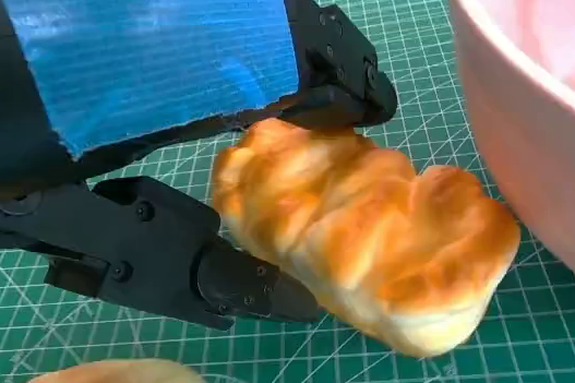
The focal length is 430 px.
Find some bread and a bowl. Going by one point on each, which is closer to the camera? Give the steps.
Bread: pixel (403, 252), depth ~ 12.9 cm
Bowl: pixel (558, 31), depth ~ 18.2 cm
Depths: 12.9 < 18.2
Closer: bread
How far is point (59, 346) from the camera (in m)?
0.17
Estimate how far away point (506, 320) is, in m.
0.15
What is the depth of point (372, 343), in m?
0.15
